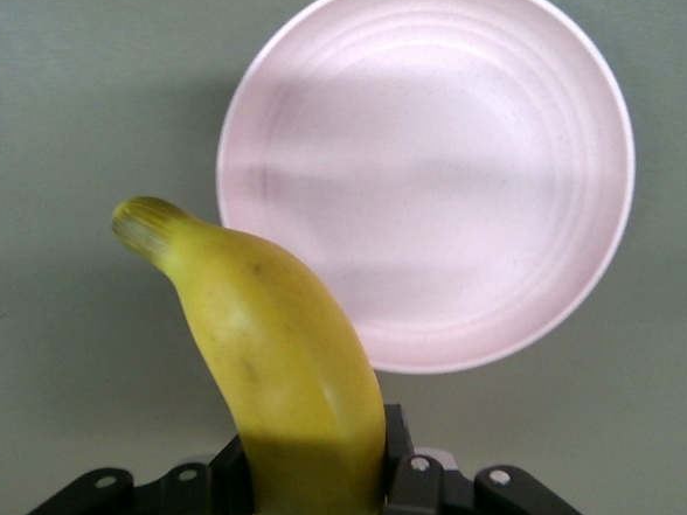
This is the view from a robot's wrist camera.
Measure the straight-line distance from the banana seen at <278, 369> to the pink plate seen at <449, 182>. Round it.
=> They're about 15 centimetres apart.
Is the banana seen at <278, 369> more distant from the camera than 15 centimetres? Answer yes or no.
=> no
Give me the depth of the pink plate seen at <449, 182>. Round it.
=> Estimated at 23 centimetres.
Distance of the spot at <366, 293> from the lens? Round it.
=> Somewhere near 26 centimetres.
distance camera the spot at <21, 220>
Round it.
=> Depth: 28 centimetres.
Quick one: depth of the spot at <532, 328>? Round it.
=> Roughly 23 centimetres.
